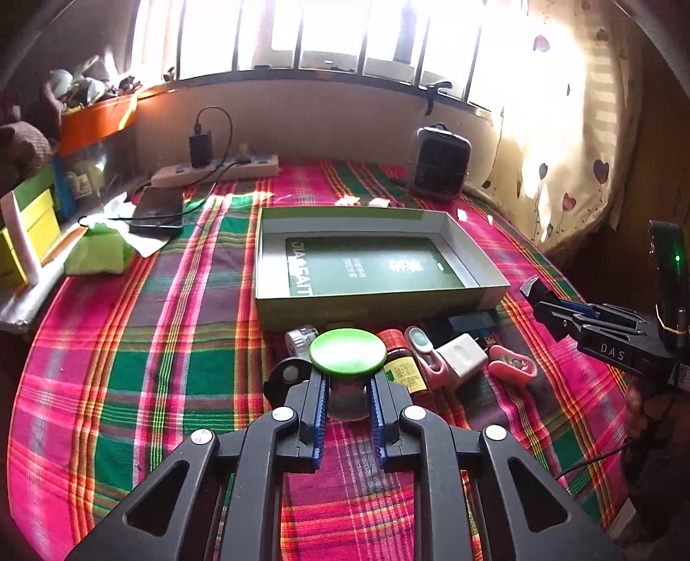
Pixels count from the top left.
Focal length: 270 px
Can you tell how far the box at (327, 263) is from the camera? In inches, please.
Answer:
approx. 10.8 in
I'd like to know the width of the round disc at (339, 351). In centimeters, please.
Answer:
approx. 3.2 cm
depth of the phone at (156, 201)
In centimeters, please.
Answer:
approx. 30.7 cm
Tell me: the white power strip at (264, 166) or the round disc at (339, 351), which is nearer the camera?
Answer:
the round disc
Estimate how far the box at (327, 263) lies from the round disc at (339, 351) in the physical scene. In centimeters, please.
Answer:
approx. 17.4 cm
